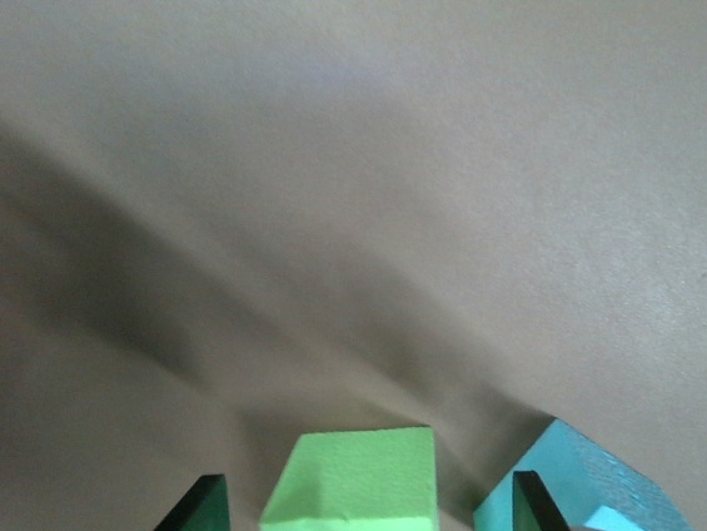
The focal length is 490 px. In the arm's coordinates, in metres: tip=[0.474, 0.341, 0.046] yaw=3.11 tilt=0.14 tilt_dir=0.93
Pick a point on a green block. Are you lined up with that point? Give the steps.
Green block: pixel (356, 506)
Going straight down, the gripper lands at: (387, 411)
Error right in the picture: about -0.006 m
Error up in the picture: about -0.011 m
Picture right, in the arm's axes = (cos(yaw), sin(yaw)) = (cos(3.11), sin(3.11)) = (-1.000, 0.032)
Picture up, in the arm's axes = (-sin(yaw), cos(yaw)) = (-0.032, -1.000)
Move = error right * picture right + error up * picture up = -0.006 * (-1.000, 0.032) + (-0.011) * (-0.032, -1.000) = (0.006, 0.011) m
Goal = tip + move = (0.474, 0.341) + (0.006, 0.011) = (0.480, 0.352) m
Distance to move = sqrt(0.006^2 + 0.011^2) = 0.013 m
Lined up (within 0.02 m)? 0.013 < 0.02, so yes
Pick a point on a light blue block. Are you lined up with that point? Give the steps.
Light blue block: pixel (601, 501)
Going straight down, the gripper lands at: (387, 411)
Error right in the picture: about 0.076 m
Error up in the picture: about -0.005 m
Picture right, in the arm's axes = (cos(yaw), sin(yaw)) = (cos(3.11), sin(3.11)) = (-1.000, 0.032)
Picture up, in the arm's axes = (-sin(yaw), cos(yaw)) = (-0.032, -1.000)
Move = error right * picture right + error up * picture up = 0.076 * (-1.000, 0.032) + (-0.005) * (-0.032, -1.000) = (-0.076, 0.007) m
Goal = tip + move = (0.474, 0.341) + (-0.076, 0.007) = (0.398, 0.348) m
Distance to move = sqrt((-0.076)^2 + 0.007^2) = 0.076 m
Lined up (within 0.02 m)? 0.076 >= 0.02, so no
